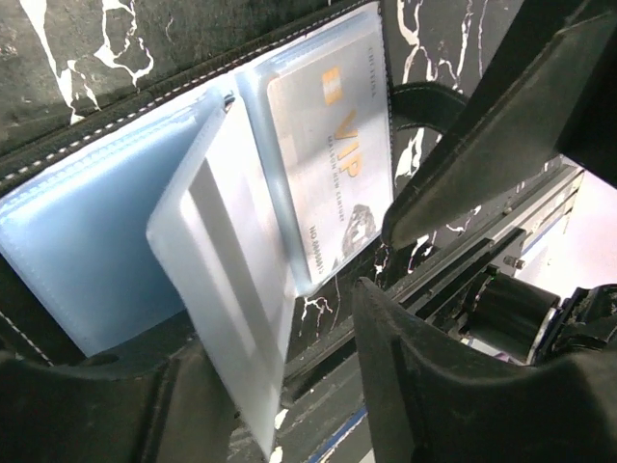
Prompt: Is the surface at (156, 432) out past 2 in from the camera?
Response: Yes

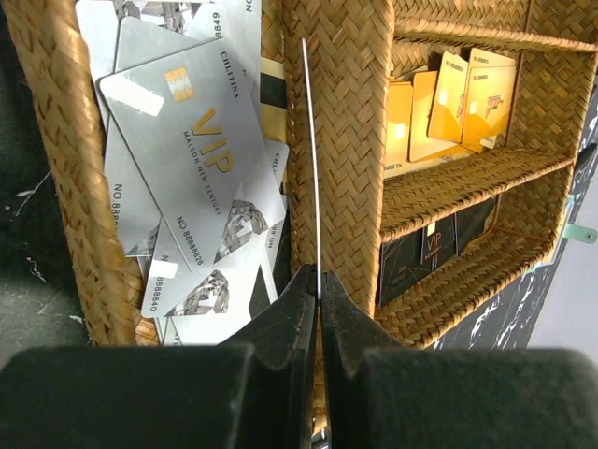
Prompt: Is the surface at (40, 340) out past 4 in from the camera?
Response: Yes

